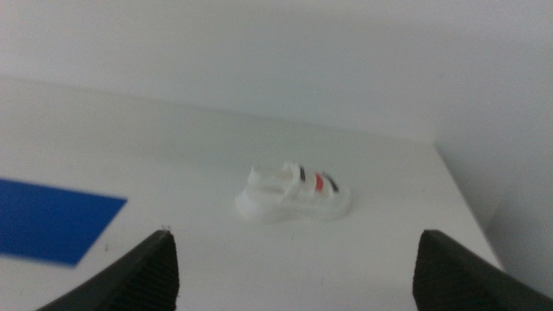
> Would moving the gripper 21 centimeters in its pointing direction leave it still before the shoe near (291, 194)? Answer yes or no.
yes
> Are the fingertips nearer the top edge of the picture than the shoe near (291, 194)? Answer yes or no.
no
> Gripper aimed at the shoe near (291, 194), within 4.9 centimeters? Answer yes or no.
no
